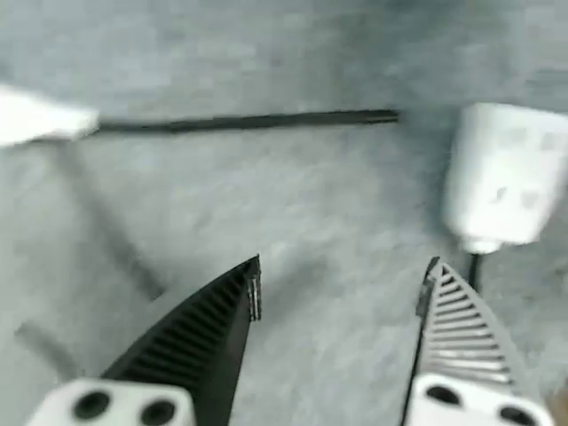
For this image, determine the depth of pixel (467, 148). 14.8 centimetres
When you look at this photo, can you tell me which of the two, pixel (209, 311) or pixel (337, 82), is positioned farther away from the camera that took it? pixel (337, 82)
Could you estimate how far pixel (69, 251) is from the camera? 19.9 centimetres
need distance pixel (69, 251) to pixel (337, 82) 15.1 centimetres
please estimate depth for pixel (359, 204) 16.9 centimetres
Where along the depth axis is pixel (50, 136), counting from the camera? 17.6 centimetres
